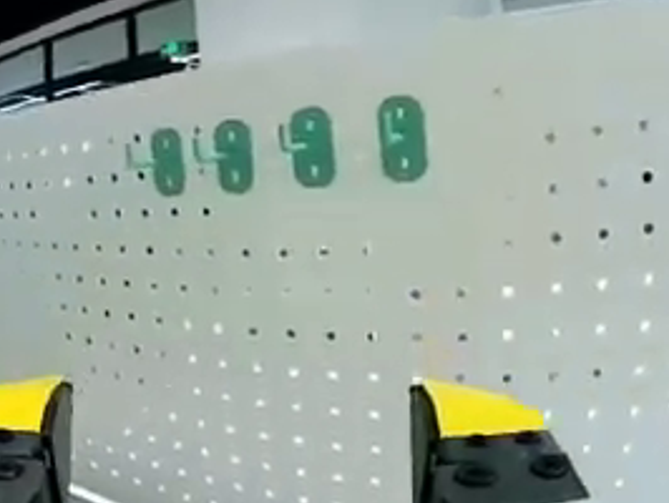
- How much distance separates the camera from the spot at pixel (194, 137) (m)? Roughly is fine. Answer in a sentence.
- The camera sees the spot at pixel (194, 137) at a depth of 0.32 meters.
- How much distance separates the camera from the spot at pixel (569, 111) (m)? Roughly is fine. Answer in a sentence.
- The camera sees the spot at pixel (569, 111) at a depth of 0.24 meters.
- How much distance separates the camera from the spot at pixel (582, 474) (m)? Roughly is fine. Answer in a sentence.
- The camera sees the spot at pixel (582, 474) at a depth of 0.28 meters.
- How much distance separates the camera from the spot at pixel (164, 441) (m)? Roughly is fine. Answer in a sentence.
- The camera sees the spot at pixel (164, 441) at a depth of 0.38 meters.
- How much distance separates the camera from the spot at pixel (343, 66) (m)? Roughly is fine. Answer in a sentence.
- The camera sees the spot at pixel (343, 66) at a depth of 0.28 meters.
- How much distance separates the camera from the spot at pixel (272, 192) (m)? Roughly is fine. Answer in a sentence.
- The camera sees the spot at pixel (272, 192) at a depth of 0.31 meters.
